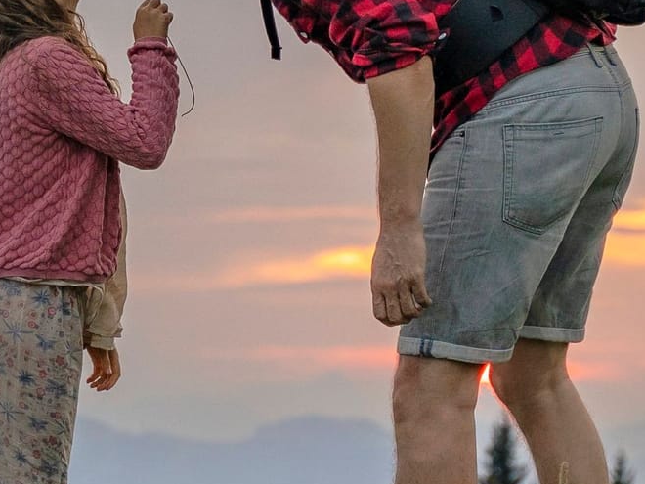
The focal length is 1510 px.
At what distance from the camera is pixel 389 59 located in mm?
4183

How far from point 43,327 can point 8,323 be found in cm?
12

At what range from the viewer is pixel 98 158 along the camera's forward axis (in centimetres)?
535

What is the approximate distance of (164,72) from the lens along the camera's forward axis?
17.3ft

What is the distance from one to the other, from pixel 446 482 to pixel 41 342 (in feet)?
5.38

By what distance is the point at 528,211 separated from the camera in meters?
4.33

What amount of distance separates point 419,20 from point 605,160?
77 centimetres

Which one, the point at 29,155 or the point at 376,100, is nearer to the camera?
the point at 376,100

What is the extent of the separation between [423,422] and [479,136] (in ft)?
2.77

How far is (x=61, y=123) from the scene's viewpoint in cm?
522

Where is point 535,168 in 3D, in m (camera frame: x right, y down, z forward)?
(0.61, -0.21, 4.34)

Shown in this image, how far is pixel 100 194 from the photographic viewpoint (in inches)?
211

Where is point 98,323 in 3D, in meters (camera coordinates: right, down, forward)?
(-0.82, 0.29, 5.48)

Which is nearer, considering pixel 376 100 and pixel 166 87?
pixel 376 100

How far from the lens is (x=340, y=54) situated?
4.45 meters

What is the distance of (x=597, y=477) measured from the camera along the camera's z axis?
493 centimetres

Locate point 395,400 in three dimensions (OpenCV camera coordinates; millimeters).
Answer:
(213, 465, 4441)

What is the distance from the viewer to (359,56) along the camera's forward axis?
4.20 meters

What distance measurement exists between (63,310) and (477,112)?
5.71ft

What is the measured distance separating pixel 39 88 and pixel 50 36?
0.22 metres

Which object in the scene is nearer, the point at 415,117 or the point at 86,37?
the point at 415,117
